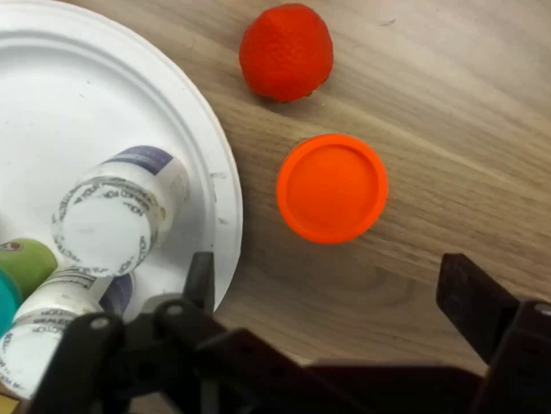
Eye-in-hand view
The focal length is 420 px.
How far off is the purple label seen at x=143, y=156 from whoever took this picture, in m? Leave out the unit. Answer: 0.21
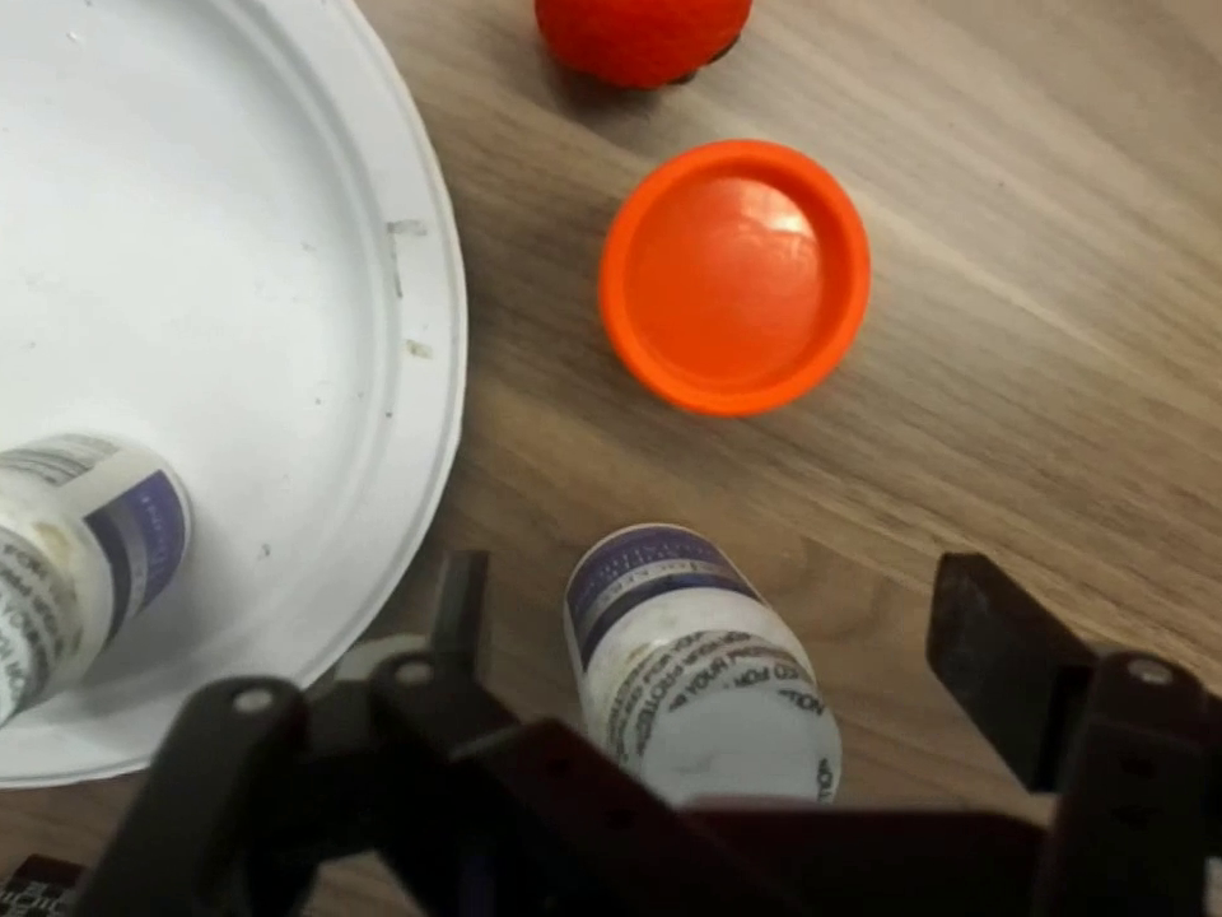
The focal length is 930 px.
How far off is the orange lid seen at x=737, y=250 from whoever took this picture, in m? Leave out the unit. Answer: 0.18
